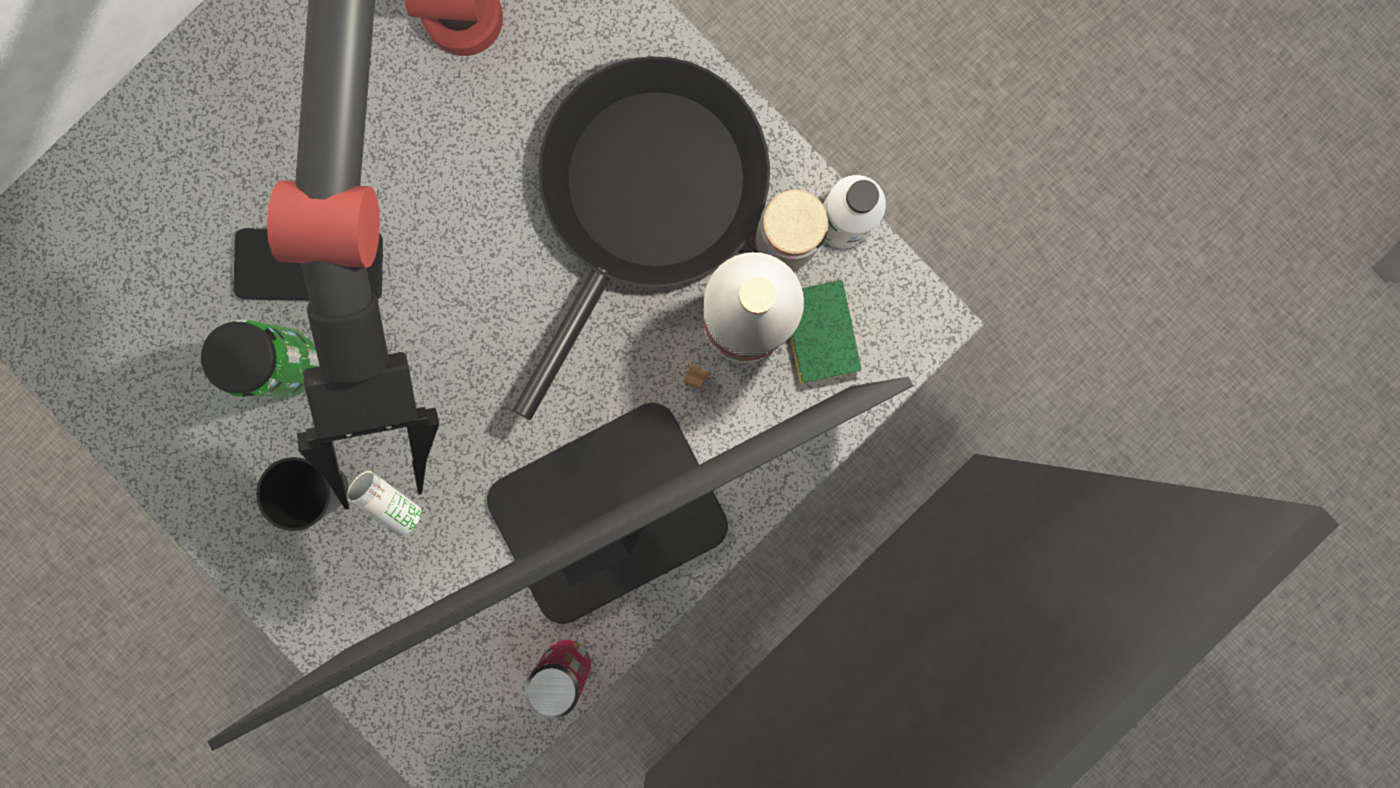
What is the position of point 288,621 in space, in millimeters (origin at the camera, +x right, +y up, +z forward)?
(-438, -242, 1322)

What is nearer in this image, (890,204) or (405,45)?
(405,45)

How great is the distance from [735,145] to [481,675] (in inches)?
24.65

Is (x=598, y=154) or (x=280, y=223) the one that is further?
(x=598, y=154)

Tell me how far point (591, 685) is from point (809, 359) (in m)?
0.416

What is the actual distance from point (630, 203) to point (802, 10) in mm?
1017

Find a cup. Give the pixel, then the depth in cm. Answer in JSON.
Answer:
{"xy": [295, 494], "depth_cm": 130.1}

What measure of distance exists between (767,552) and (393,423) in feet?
3.917

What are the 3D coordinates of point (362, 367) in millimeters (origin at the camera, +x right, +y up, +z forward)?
(-277, 22, 1018)

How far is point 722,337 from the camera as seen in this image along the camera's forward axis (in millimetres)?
1089

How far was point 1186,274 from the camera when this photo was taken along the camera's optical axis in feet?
7.156

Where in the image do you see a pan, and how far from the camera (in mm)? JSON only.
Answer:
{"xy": [647, 185], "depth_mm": 1325}

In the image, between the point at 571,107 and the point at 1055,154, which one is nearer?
the point at 571,107

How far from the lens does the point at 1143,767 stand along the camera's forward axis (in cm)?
216.9

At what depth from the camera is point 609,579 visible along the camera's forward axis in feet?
4.307

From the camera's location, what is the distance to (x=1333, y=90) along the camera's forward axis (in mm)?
2186

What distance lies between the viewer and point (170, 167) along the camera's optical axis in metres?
1.329

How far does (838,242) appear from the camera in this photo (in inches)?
50.88

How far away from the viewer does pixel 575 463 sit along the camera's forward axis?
1314mm
